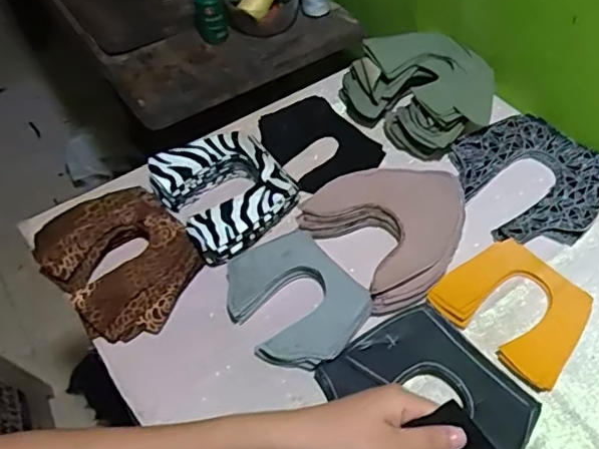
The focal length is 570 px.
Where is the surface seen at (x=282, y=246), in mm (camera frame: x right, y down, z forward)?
(-16, 23, 657)

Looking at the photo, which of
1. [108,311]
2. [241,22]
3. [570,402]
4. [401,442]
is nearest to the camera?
[401,442]

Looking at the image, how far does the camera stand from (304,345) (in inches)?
22.83

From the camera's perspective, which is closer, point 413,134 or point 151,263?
point 151,263

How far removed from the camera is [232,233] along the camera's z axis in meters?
0.650

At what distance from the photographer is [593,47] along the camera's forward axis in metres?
0.632

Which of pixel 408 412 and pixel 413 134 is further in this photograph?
pixel 413 134

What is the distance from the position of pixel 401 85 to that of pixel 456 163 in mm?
132

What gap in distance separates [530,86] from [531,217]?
184mm

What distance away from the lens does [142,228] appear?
691 mm

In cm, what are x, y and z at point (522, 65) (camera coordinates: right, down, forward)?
(28.4, -20.2, 68.7)

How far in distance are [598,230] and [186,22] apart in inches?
27.52

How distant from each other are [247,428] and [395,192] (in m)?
0.370

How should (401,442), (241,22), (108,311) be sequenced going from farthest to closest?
1. (241,22)
2. (108,311)
3. (401,442)

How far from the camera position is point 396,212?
2.166ft

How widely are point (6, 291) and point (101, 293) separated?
1133 mm

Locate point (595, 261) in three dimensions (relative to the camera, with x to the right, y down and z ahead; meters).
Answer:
(0.339, 0.043, 0.616)

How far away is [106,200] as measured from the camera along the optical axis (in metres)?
0.709

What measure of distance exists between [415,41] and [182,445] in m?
0.604

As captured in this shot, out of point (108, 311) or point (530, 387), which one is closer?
point (530, 387)

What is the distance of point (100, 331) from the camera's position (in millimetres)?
628

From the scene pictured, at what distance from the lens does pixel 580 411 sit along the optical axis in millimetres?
524

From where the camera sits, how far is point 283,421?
0.373 metres
